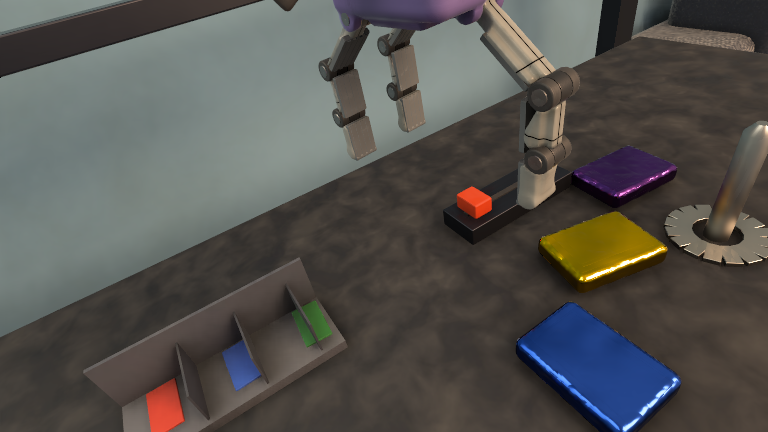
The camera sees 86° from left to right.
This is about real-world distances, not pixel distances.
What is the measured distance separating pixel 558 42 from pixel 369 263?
3.924 ft

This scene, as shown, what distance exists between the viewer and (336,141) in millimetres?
1087

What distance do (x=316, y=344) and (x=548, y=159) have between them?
317 millimetres

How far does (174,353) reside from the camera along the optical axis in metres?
0.417

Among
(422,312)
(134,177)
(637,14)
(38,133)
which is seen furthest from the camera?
(637,14)

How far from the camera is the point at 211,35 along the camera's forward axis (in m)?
0.826

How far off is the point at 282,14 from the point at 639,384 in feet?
2.930

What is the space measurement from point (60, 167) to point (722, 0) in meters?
1.857

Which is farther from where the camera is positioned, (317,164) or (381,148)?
(381,148)

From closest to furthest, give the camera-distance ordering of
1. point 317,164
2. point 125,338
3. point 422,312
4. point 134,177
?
point 422,312 → point 125,338 → point 134,177 → point 317,164

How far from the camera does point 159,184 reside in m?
0.904

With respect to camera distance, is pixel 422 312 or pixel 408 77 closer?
pixel 408 77

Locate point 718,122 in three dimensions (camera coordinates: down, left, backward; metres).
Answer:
(-0.146, -0.521, -0.639)

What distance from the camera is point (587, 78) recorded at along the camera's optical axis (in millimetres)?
843

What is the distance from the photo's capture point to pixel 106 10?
1.620 feet

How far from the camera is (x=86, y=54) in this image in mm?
737

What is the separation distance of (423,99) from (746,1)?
103.8 cm

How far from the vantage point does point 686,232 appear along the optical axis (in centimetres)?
47.0

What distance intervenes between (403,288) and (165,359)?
0.261 m

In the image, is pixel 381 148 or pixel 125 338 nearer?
pixel 125 338

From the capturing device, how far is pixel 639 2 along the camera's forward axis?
4.840 feet

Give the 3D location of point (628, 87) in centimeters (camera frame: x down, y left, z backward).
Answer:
(-24.5, -46.6, -78.1)

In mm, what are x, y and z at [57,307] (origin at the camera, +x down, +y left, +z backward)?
(203, 725, -910)
